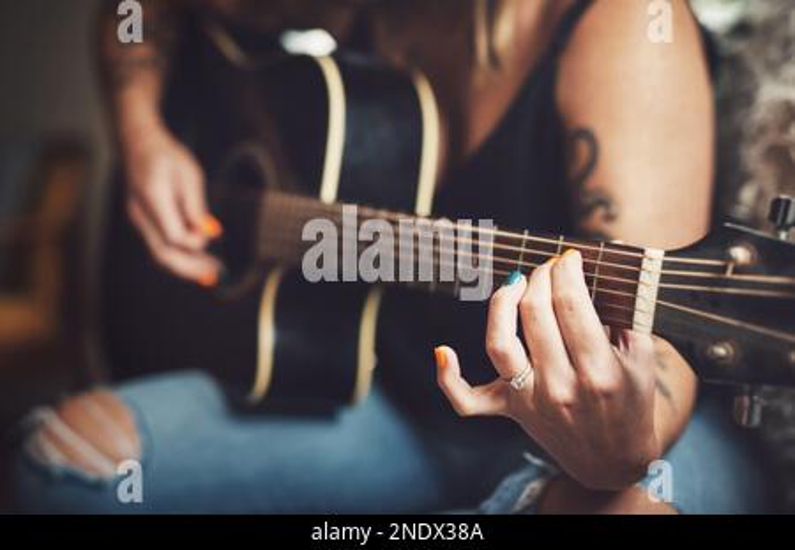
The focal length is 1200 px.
1. the guitar neck at (451, 255), width
Answer in meters.
Approx. 0.044 meters.
2. Tell me the distance from the viewpoint to the guitar neck at (451, 255). Answer in meters.
Approx. 0.763 meters.
